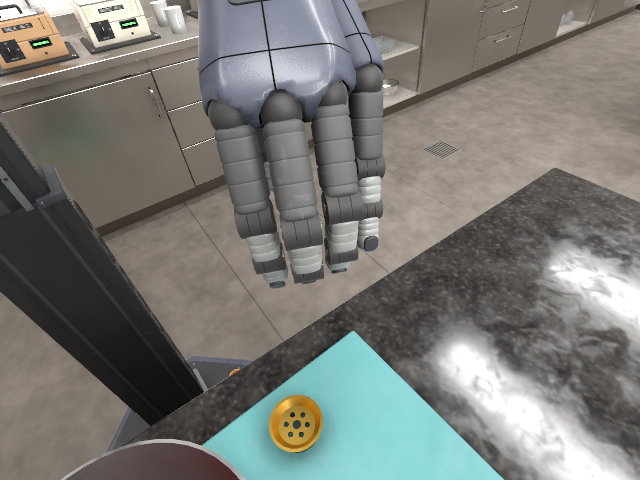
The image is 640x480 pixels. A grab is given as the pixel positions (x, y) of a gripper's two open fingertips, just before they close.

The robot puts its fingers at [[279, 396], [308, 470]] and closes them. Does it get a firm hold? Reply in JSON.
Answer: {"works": true}

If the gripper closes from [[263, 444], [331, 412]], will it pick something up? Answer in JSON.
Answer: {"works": true}

